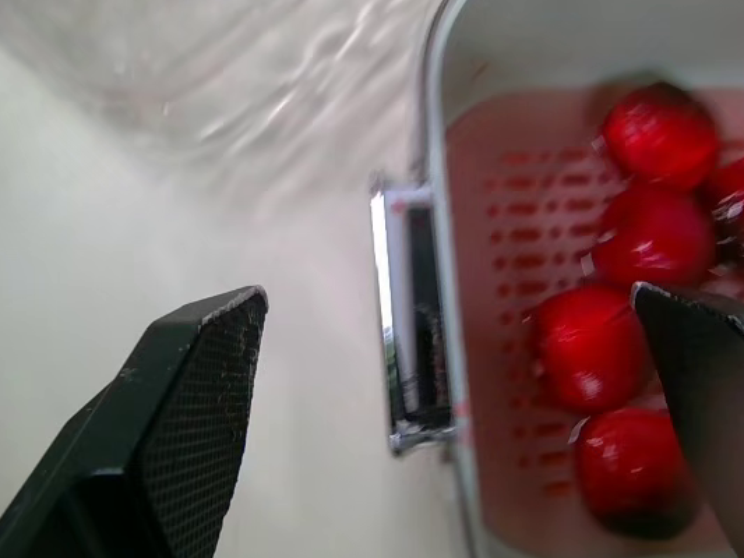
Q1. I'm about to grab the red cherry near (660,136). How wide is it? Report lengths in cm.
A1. Around 3.0 centimetres, I'd say.

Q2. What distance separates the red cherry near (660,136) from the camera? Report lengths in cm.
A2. Depth: 14.2 centimetres.

